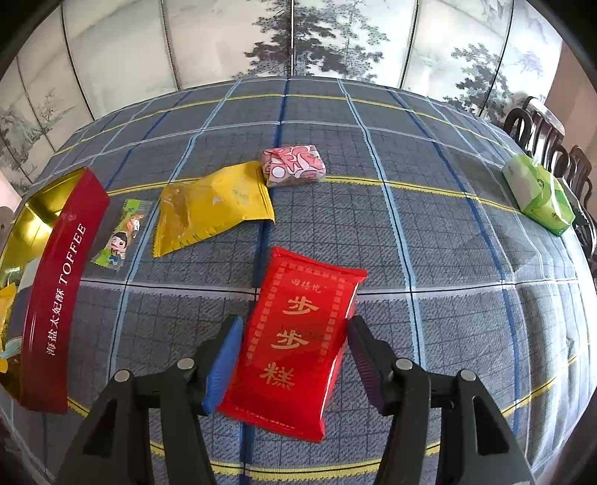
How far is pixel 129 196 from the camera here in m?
0.190

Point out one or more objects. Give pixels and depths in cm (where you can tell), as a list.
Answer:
- pink patterned packet (293, 166): 17.0 cm
- green tissue pack (537, 194)
- yellow packet (213, 207): 15.4 cm
- small green candy wrapper (121, 235): 14.5 cm
- red snack packet (299, 340): 11.4 cm

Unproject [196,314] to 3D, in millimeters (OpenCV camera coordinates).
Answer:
(-62, 36, 132)

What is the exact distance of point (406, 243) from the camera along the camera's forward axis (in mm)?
162

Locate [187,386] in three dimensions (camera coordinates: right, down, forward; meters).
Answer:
(-0.036, 0.043, 0.062)

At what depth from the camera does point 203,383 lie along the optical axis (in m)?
0.065

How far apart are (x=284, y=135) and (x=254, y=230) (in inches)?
5.38

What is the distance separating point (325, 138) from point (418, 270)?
174 mm

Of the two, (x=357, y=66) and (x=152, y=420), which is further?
(x=357, y=66)

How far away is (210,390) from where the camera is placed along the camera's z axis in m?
0.065

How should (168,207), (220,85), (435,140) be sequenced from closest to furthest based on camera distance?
(168,207), (435,140), (220,85)

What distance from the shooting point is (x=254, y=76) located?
0.692 metres

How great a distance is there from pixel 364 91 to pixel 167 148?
1.171ft

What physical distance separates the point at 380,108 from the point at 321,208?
0.863 ft

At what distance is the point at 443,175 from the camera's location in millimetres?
210

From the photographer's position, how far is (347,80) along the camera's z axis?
371mm

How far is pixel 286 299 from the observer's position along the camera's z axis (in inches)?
4.95

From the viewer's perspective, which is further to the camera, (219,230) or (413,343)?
(219,230)
